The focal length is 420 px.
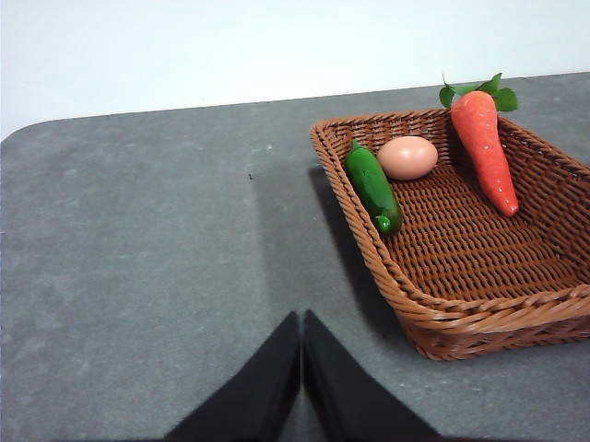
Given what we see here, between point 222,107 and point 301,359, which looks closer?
point 301,359

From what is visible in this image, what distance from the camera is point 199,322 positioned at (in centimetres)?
29.2

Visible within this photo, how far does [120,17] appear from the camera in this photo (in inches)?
24.51

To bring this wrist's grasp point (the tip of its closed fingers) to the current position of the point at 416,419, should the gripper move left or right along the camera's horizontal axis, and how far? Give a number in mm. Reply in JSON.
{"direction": "right", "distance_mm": 18}

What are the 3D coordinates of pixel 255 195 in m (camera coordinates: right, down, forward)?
(-0.049, -0.028, 0.444)

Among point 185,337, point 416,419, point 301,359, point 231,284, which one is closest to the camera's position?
point 416,419

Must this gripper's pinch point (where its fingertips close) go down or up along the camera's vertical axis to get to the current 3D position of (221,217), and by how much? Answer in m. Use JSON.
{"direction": "up", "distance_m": 0.033}

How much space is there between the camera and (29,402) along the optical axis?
0.244 m

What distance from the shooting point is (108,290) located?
12.76 inches

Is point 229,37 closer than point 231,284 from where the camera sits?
No

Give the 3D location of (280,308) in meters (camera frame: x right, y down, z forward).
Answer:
(-0.015, 0.063, 0.300)

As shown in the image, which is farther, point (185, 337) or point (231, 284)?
point (231, 284)

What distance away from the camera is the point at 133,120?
673 mm

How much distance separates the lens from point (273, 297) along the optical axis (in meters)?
0.309

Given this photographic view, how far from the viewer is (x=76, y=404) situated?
242mm

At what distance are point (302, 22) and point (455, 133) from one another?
0.356 meters

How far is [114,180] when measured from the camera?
487mm

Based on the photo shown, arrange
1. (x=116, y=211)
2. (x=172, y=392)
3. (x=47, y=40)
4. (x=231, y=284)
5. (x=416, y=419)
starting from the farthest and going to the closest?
1. (x=47, y=40)
2. (x=116, y=211)
3. (x=231, y=284)
4. (x=172, y=392)
5. (x=416, y=419)

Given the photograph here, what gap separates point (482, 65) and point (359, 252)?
0.587 meters

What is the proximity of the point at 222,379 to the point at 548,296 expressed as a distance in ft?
0.602

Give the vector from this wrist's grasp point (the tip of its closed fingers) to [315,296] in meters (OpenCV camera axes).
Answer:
(0.009, 0.026, 0.186)

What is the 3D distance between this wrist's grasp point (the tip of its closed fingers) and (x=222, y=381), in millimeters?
151

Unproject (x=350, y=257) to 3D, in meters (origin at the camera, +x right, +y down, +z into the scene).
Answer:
(0.040, 0.030, 0.346)

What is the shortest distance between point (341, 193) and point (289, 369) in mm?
220

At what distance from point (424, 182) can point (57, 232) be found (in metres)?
0.358

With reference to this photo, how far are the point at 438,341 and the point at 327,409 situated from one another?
17.5cm

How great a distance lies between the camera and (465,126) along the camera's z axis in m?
0.405
